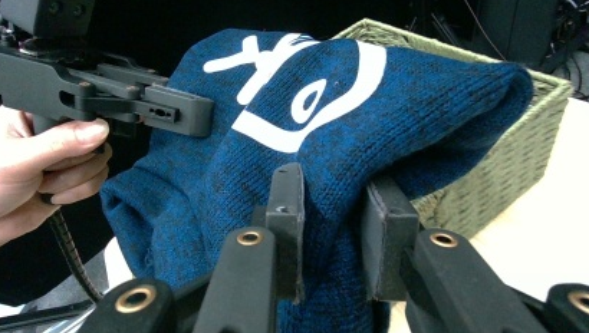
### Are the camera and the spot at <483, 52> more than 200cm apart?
No.

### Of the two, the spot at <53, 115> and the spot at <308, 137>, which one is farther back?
The spot at <53, 115>.

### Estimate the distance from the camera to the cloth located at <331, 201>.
8cm.

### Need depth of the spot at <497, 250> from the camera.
29cm.

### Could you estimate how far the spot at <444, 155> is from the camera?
9cm.

